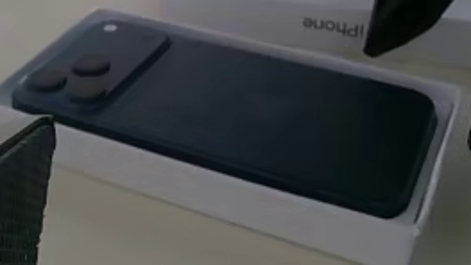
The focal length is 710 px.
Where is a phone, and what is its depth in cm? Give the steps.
Pixel: (248, 101)
Opposite edges: (42, 58), (423, 160)
Size in the image = √((423 − 42)² + (160 − 58)²) = 394 px
True size ≈ 15.5 cm
Depth = focal length × true size ÷ size in the image = 710 × 15.5 ÷ 394 = 27.9 cm
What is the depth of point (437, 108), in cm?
27.1
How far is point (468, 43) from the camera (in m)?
0.323
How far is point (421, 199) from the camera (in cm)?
22.9
